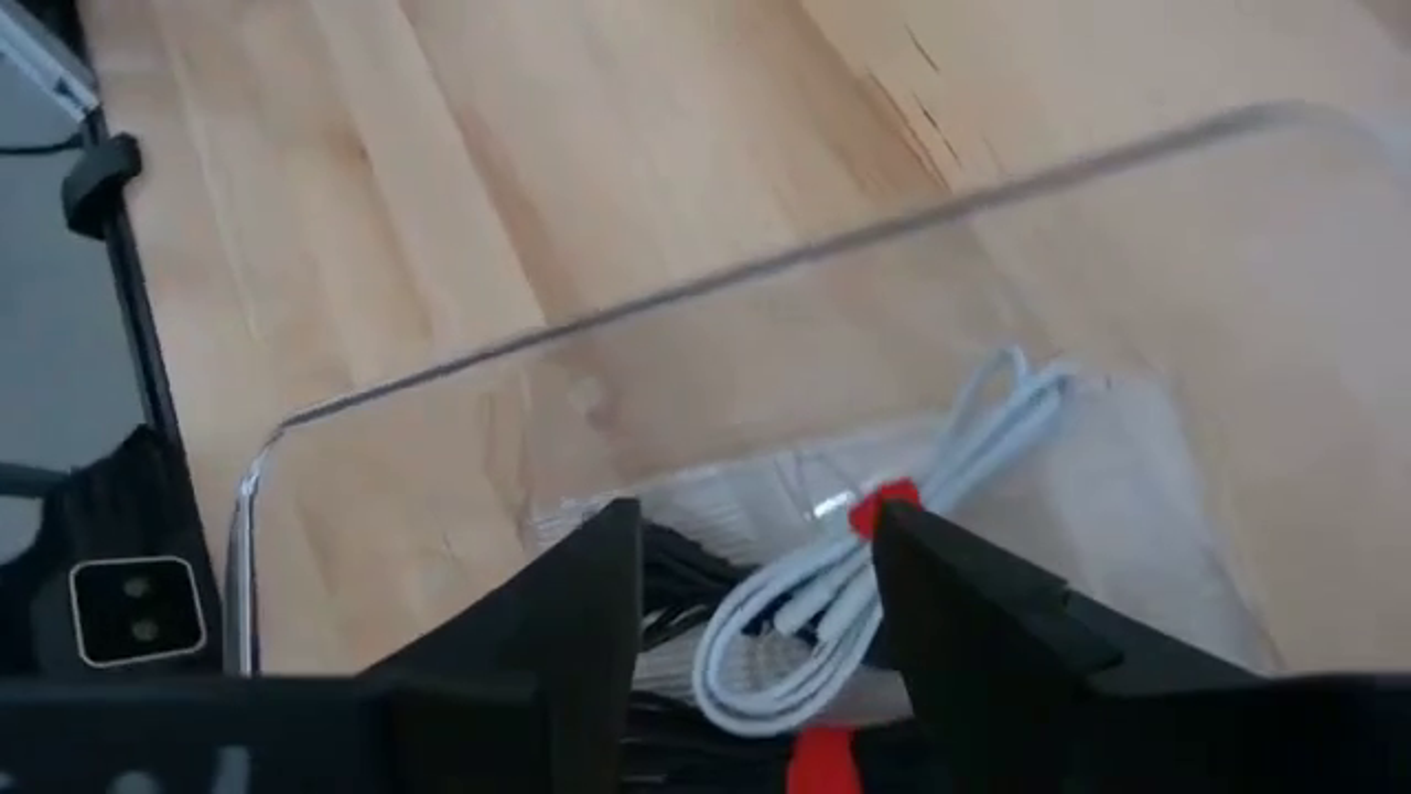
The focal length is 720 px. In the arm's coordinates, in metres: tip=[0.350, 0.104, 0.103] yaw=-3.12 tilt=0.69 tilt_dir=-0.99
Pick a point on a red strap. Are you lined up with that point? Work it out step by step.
Red strap: at (821, 764)
Spot straight below the gripper: (889, 539)
Gap right in the picture ≈ -0.015 m
Gap up in the picture ≈ -0.056 m
Picture right, in the arm's axes = (cos(yaw), sin(yaw)) = (cos(-3.12), sin(-3.12)) = (-1.000, -0.022)
Picture up, in the arm's axes = (-sin(yaw), cos(yaw)) = (0.022, -1.000)
Move = gap right × picture right + gap up × picture up = -0.015 × (-1.000, -0.022) + (-0.056) × (0.022, -1.000) = (0.014, 0.056) m
Goal = tip + move = (0.350, 0.104) + (0.014, 0.056) = (0.364, 0.160) m
Length of the move = √(0.014² + 0.056²) = 0.058 m
Lined up (within 0.02 m)? 0.058 ≥ 0.02, so no
